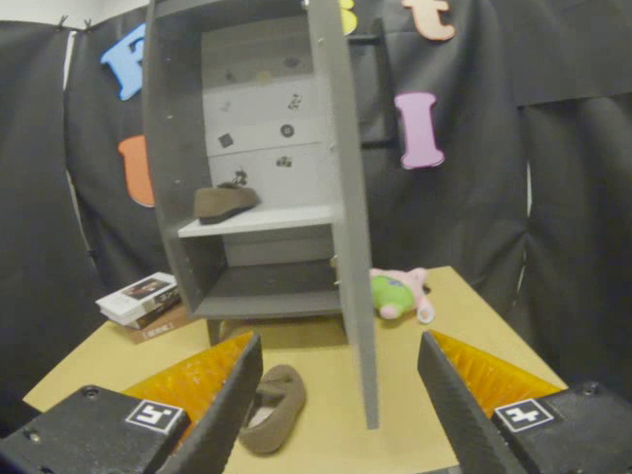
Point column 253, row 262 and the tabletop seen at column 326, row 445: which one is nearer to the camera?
tabletop seen at column 326, row 445

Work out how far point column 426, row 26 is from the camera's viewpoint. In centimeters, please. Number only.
83.0

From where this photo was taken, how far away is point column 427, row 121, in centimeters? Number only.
94.8

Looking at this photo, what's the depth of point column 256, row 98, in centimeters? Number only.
76.7

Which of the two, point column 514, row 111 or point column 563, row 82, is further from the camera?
point column 514, row 111

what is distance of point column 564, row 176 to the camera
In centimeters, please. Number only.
75.2

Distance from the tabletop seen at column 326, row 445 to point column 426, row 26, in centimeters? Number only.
137.4

